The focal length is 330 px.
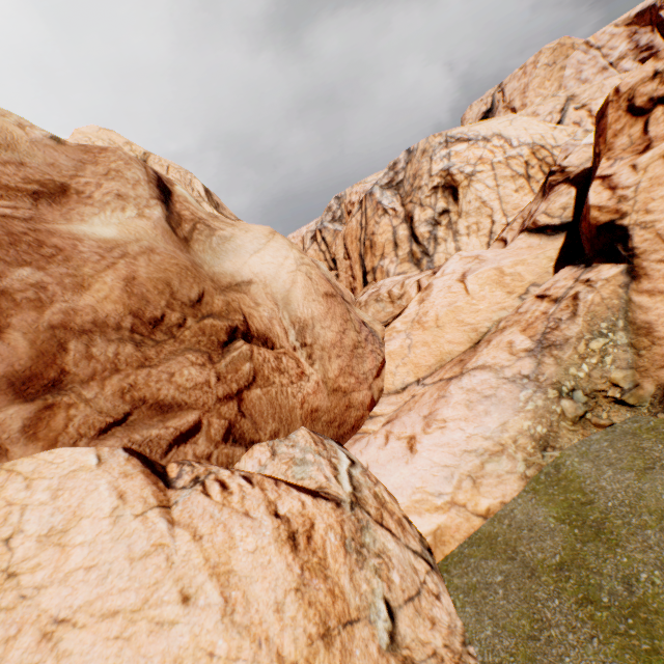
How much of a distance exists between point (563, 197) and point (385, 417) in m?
11.0

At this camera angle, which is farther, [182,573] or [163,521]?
[163,521]

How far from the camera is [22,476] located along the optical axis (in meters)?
4.93

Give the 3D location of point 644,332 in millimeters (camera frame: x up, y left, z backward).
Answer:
(-13, -7670, -8141)

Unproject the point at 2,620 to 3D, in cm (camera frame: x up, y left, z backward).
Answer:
(-326, 371, -374)

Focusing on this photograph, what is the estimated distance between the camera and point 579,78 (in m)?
58.9

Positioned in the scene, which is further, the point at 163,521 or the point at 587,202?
the point at 587,202

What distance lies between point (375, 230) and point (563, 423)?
2342 cm

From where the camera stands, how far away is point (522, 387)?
8.84 meters

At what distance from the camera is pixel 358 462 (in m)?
8.21

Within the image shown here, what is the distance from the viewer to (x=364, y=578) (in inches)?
213

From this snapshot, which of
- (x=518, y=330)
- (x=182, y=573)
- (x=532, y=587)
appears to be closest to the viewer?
(x=182, y=573)

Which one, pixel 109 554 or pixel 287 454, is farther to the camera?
pixel 287 454

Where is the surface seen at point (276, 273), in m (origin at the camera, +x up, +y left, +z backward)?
(1.73, 1.63, -9.77)

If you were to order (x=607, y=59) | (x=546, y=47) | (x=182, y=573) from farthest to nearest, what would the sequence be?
(x=546, y=47), (x=607, y=59), (x=182, y=573)

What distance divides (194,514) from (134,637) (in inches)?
59.8

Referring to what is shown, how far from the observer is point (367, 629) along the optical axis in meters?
4.87

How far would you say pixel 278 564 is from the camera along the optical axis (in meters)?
4.91

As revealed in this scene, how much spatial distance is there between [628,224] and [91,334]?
41.2 feet

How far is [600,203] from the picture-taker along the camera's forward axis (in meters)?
9.38

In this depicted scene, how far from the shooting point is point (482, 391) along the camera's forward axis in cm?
942

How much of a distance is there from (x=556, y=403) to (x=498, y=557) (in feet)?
13.4

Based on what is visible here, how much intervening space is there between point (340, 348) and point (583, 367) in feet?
21.2
